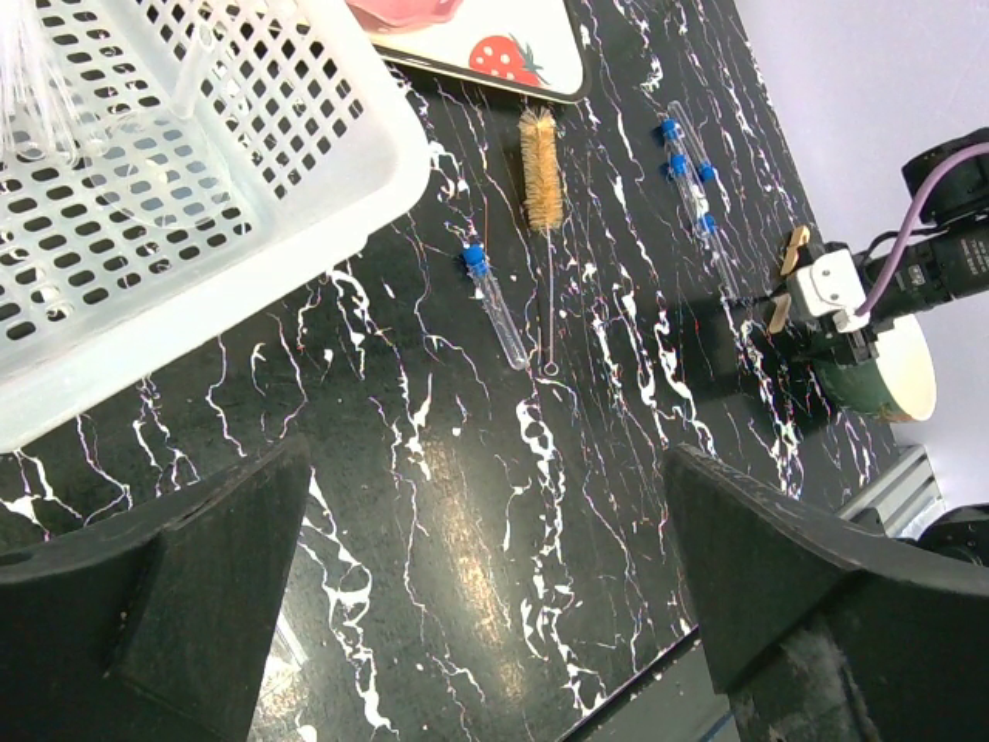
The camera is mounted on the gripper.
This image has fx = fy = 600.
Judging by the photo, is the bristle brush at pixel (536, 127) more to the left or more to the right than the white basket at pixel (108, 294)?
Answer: right
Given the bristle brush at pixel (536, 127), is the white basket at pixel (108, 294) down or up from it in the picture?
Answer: down
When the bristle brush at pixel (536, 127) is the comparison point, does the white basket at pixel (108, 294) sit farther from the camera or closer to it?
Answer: closer
